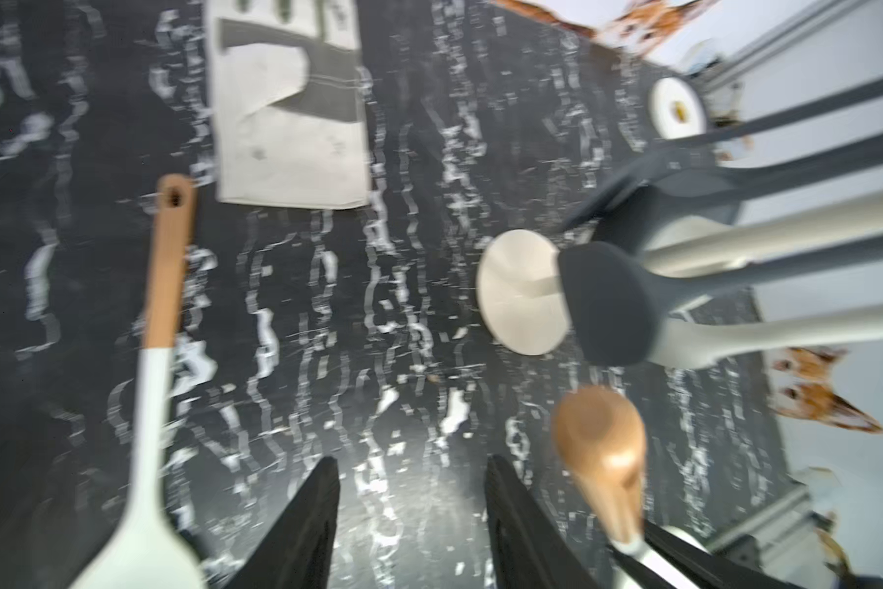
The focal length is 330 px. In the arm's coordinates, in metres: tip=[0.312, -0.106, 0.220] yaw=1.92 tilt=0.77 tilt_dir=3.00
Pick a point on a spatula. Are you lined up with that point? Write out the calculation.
Spatula: pixel (144, 557)
Going straight down, the gripper lands at: (312, 397)
Gap right in the image ≈ -0.103 m
Gap up in the image ≈ -0.091 m
Image right, in the arm's axes = (cos(yaw), sin(yaw)) = (cos(1.92), sin(1.92)) = (-0.342, 0.940)
Image up, in the arm's axes = (-sin(yaw), cos(yaw)) = (-0.940, -0.342)
Move = gap right × image right + gap up × image up = -0.103 × (-0.342, 0.940) + (-0.091) × (-0.940, -0.342) = (0.121, -0.066) m
Goal = tip + move = (0.312, -0.106) + (0.121, -0.066) = (0.433, -0.172) m
Length of the move = √(0.121² + (-0.066)²) = 0.138 m
Lined up (within 0.02 m)? 0.138 ≥ 0.02, so no
